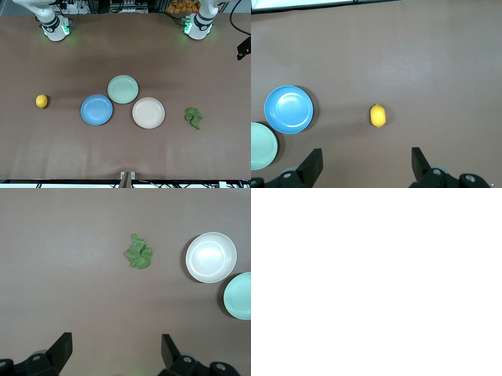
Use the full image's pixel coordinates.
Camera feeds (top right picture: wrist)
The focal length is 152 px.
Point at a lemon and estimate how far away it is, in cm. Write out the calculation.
Location: (378, 115)
Endpoints: (377, 103), (378, 126)
Span in the image = sqrt((378 - 377)**2 + (126 - 103)**2) = 23 px
Actual span ~ 9.1 cm
Depth = focal length * actual span / span in the image = 152 * 9.1 / 23 = 60.1 cm
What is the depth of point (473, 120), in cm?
62.6
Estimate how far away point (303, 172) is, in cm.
11.3
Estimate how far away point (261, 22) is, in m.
0.617
